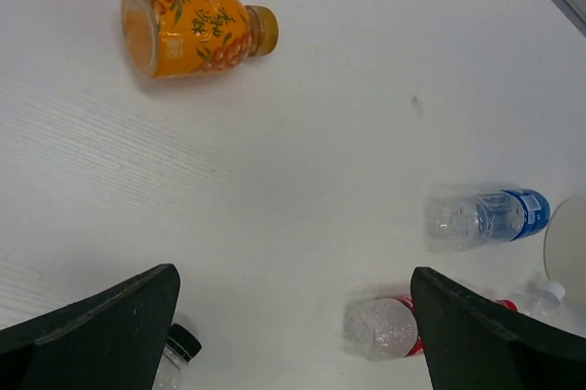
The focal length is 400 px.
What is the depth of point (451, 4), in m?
0.471
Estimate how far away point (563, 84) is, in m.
0.577
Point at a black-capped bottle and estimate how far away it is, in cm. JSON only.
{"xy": [172, 368], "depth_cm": 31.5}
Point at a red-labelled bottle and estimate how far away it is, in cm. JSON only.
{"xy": [384, 328], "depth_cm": 41.8}
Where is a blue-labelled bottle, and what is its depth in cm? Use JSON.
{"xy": [491, 217], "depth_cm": 46.6}
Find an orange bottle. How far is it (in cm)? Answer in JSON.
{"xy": [193, 30], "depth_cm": 27.6}
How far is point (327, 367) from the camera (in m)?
0.414
